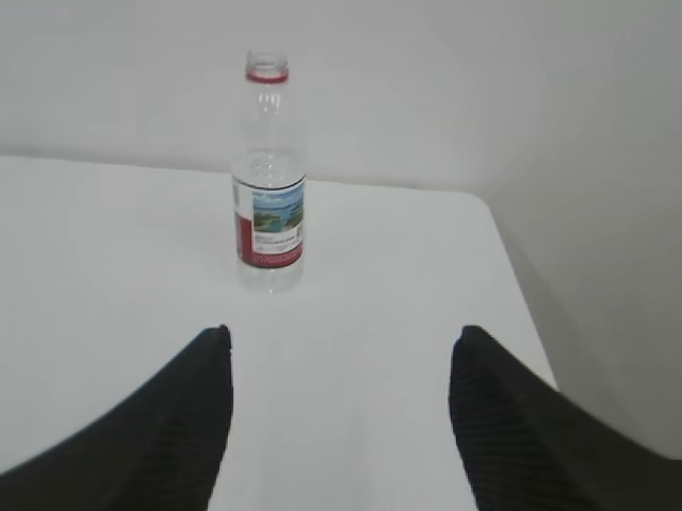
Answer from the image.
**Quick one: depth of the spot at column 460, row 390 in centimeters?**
Approximately 11.3 cm.

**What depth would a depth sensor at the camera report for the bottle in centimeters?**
Maybe 41.7 cm.

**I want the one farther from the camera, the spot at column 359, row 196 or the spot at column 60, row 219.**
My answer is the spot at column 359, row 196.

